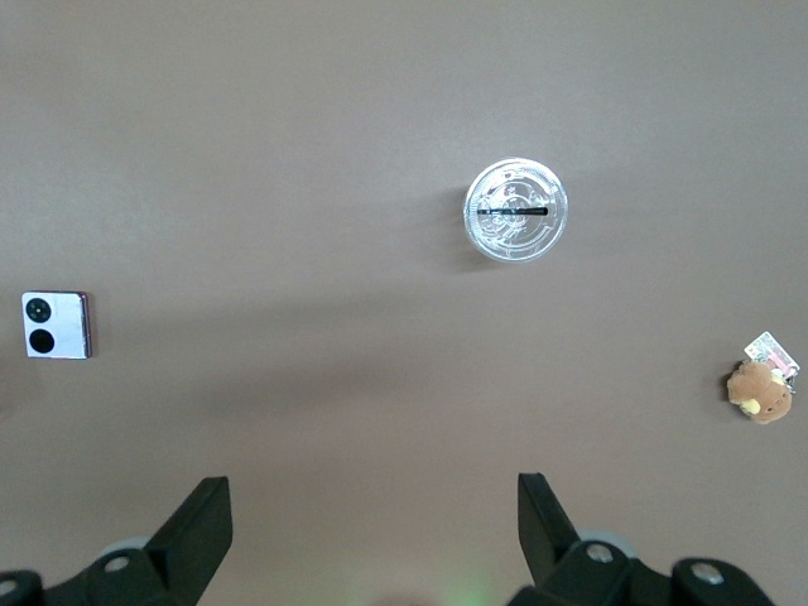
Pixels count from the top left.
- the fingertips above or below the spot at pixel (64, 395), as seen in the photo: Below.
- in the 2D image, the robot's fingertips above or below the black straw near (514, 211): Below.
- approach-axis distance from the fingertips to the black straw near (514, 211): 302 mm.
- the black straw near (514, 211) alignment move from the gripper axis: 113 mm to the right, 112 mm up.
